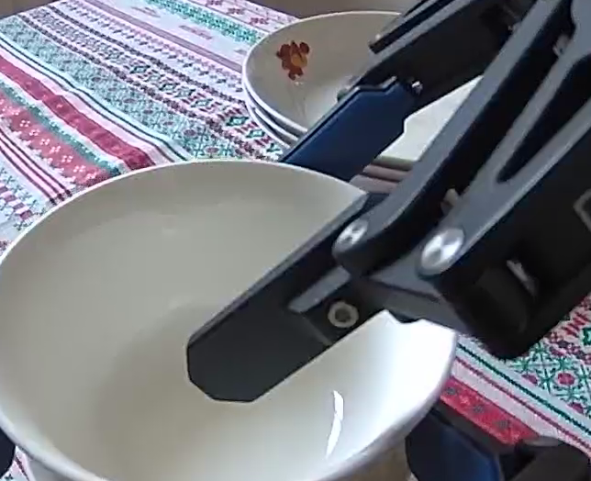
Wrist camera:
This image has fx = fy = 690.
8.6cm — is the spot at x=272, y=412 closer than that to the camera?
No.
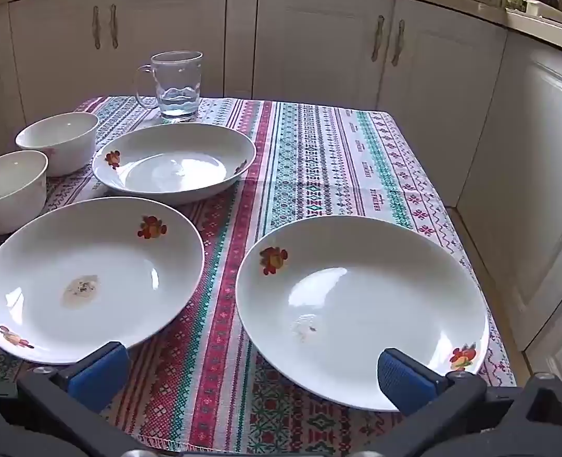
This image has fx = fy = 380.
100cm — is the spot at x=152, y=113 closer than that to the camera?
Yes.
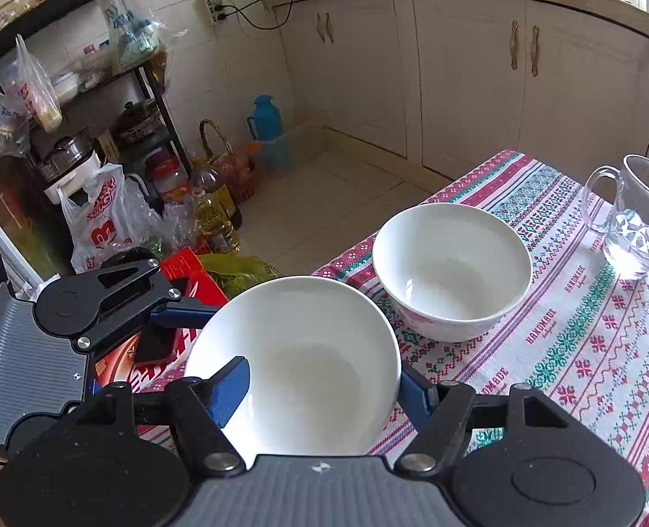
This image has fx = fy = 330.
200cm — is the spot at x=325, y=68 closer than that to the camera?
Yes.
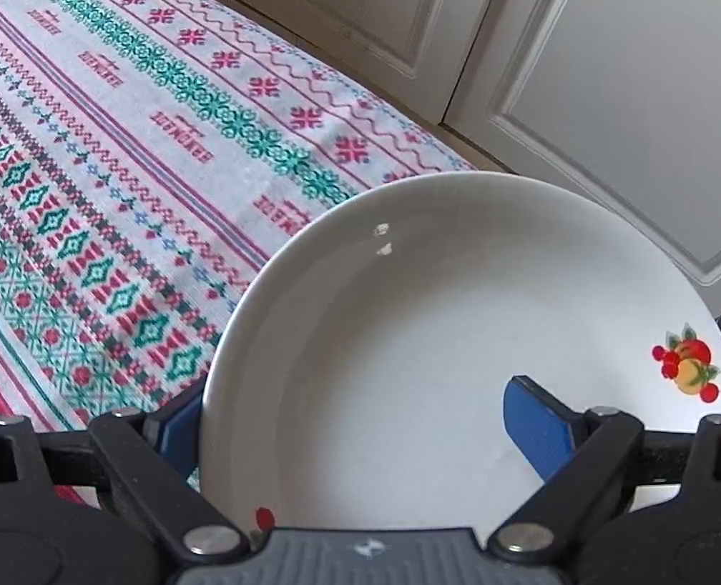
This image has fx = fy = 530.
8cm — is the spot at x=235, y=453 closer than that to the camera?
No.
